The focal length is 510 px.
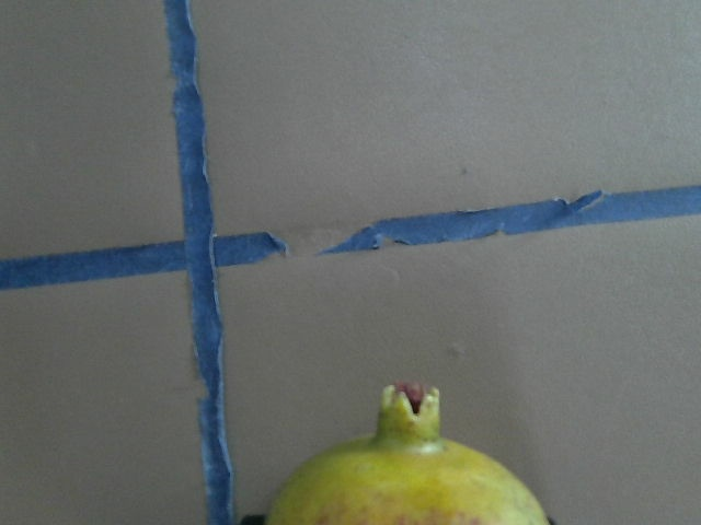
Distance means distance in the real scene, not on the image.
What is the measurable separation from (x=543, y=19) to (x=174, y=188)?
0.144 metres

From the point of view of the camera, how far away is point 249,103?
17.6 cm

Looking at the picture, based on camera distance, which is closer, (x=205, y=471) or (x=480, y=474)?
(x=480, y=474)

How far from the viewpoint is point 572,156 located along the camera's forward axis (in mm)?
176

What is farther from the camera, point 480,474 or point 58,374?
point 58,374

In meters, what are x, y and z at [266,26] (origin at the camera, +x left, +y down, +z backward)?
(0.030, -0.083, -0.180)

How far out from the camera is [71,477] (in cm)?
16.0

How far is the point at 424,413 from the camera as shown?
0.488ft

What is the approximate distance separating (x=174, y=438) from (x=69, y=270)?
0.065 meters

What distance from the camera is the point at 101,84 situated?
176mm

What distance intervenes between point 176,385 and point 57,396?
38 mm

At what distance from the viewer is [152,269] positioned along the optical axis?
0.169 m

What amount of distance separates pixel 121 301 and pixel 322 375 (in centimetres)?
7.1

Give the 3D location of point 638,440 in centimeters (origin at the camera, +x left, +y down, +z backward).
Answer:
(-9.3, 5.9, -16.5)

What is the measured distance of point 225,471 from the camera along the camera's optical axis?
161 mm

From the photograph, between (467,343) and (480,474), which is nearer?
(480,474)

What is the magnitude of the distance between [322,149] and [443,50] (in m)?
0.056

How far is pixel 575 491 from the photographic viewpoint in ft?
0.534

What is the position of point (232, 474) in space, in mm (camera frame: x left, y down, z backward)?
(38, 68, -161)

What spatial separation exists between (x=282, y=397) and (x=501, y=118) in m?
0.121

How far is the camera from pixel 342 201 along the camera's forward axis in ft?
0.567
